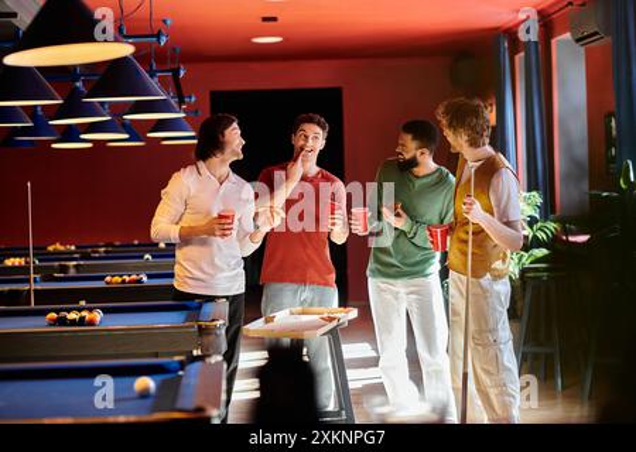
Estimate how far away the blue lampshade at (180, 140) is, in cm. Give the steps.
Opposite edges: (160, 143), (197, 139)
Real size ≈ 31.5 cm
Apparent size = √((197 - 160)² + (143 - 139)²) = 37 px
Focal length ≈ 1030 px
Depth = focal length · real size / apparent size = 1030 · 31.5 / 37 = 876.9 cm
